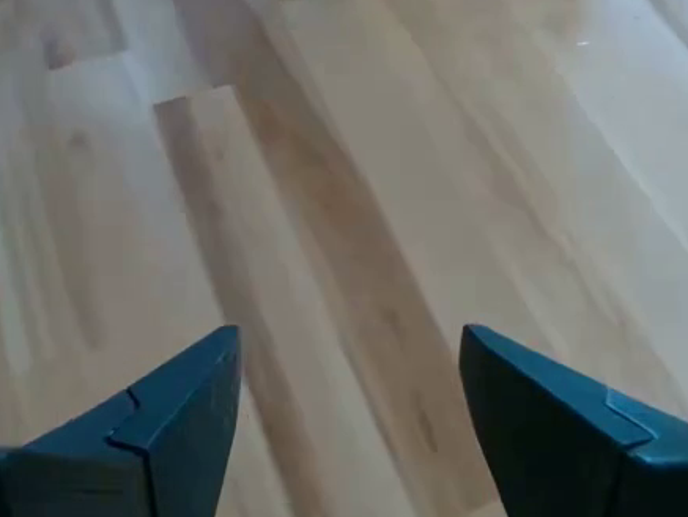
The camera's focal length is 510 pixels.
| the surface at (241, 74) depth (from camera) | 271 mm |
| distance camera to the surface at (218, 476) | 87 mm |
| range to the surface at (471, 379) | 101 mm |
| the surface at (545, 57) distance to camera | 303 mm |
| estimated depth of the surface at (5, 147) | 237 mm |
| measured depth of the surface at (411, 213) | 252 mm |
